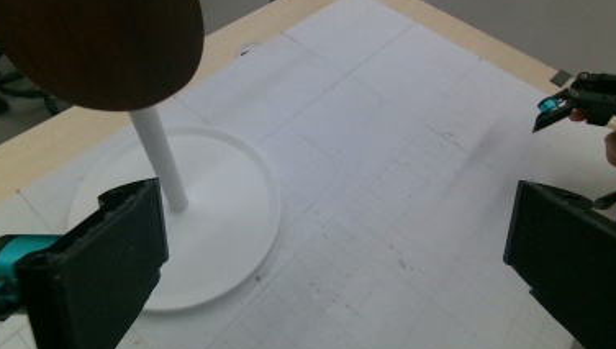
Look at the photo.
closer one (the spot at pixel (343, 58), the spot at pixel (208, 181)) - the spot at pixel (208, 181)
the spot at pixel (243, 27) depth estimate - 577 millimeters
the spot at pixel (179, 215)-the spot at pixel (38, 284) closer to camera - the spot at pixel (38, 284)
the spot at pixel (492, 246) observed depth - 387 millimeters
